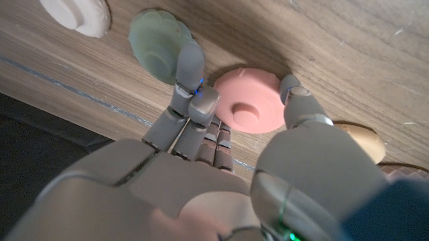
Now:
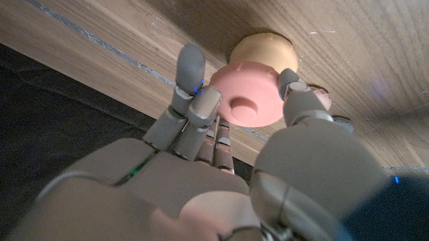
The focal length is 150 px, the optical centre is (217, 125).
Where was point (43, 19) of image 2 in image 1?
[111, 113]
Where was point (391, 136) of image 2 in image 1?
out of view
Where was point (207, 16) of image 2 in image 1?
hidden
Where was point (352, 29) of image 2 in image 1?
out of view
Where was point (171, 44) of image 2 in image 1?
hidden
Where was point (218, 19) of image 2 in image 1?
hidden
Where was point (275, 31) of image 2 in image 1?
[350, 122]
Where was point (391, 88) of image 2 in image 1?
out of view
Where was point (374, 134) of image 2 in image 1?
out of view
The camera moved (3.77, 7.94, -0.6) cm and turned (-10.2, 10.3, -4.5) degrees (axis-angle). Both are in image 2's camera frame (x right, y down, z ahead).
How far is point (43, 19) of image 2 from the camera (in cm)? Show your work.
Same point in image 1: (111, 113)
Lens distortion: small, but non-square pixels can throw off triangulation
Depth ~ 26.5 cm
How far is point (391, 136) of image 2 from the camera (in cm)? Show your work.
Same point in image 1: out of view, so can't triangulate
Depth ~ 27.4 cm
